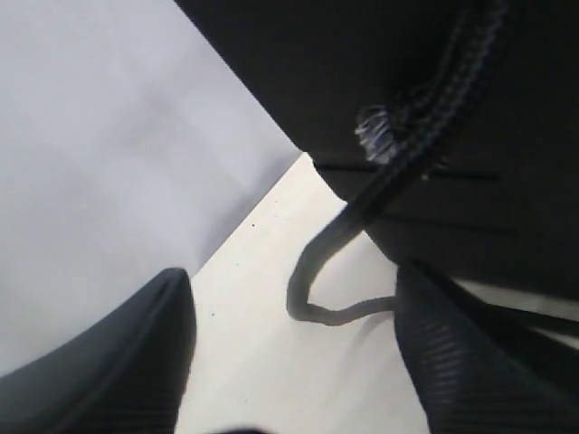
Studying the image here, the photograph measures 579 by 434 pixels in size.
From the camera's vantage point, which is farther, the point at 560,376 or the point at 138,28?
the point at 138,28

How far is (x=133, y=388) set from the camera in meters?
0.081

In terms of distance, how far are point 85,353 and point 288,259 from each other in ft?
0.758

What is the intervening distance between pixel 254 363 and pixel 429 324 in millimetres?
191

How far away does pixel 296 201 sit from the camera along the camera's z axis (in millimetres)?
336

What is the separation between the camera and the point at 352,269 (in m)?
0.272

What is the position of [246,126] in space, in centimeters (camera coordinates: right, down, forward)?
(-3.1, -5.2, 32.9)

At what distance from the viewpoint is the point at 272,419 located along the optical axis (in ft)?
0.779

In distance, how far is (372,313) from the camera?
0.247m

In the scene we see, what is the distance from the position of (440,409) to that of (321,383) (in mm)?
156

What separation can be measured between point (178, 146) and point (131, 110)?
0.039 m

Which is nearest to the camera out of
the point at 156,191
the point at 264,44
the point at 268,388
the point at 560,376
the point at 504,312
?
the point at 560,376

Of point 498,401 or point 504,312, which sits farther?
point 504,312

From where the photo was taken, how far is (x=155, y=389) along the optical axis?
3.66 inches

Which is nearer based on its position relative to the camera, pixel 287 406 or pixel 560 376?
pixel 560 376

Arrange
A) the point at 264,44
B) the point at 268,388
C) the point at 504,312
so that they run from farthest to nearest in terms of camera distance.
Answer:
the point at 268,388, the point at 504,312, the point at 264,44

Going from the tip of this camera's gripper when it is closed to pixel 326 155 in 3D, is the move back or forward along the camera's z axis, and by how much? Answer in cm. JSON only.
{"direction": "forward", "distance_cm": 5.3}

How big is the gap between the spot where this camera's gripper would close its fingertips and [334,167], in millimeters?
74

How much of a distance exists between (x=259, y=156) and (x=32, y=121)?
154mm

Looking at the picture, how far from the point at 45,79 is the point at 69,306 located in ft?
0.471

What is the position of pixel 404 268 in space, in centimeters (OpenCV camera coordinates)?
(2.8, 1.7, 10.9)

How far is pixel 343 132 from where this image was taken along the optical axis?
0.153 metres

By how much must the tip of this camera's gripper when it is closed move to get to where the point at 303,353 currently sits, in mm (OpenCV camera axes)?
(7, 57, 133)

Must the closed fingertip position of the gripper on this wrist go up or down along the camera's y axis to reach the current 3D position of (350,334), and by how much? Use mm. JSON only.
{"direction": "down", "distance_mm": 44}

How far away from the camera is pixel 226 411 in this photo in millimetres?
254

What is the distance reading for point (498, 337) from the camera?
7.6 centimetres

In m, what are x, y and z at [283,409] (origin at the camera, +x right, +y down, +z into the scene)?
(-0.002, 0.113, 0.238)
